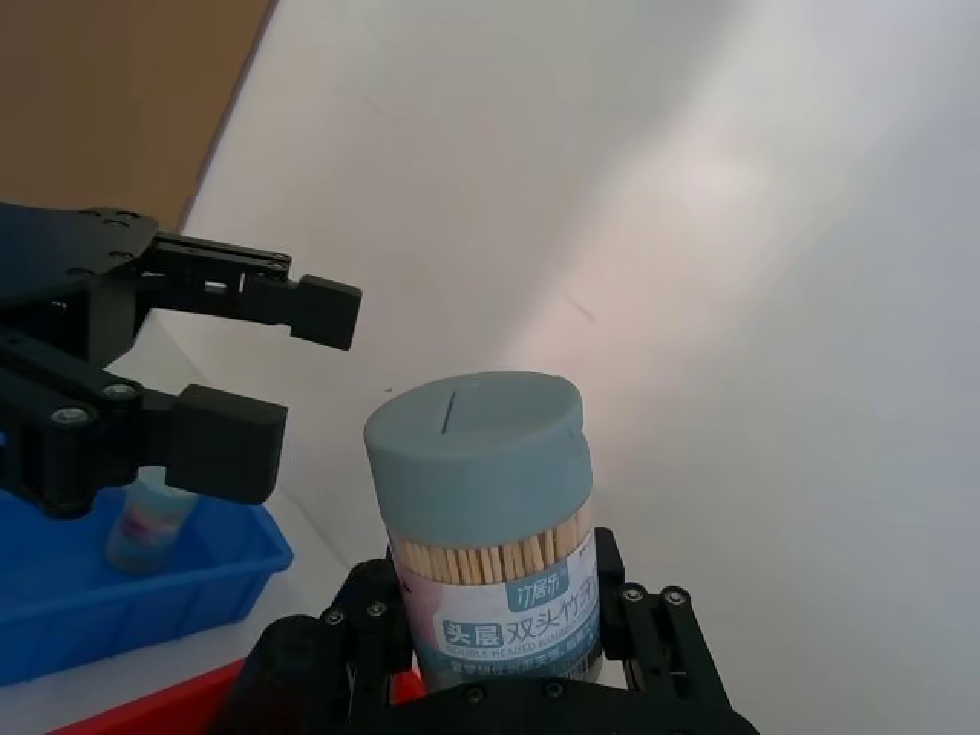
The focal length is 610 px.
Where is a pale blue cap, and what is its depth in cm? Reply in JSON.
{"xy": [478, 455], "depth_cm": 10.5}
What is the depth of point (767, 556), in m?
0.402
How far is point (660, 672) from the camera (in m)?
0.121
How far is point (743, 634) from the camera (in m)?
0.406
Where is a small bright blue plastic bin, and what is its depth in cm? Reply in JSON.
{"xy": [72, 611], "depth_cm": 35.2}
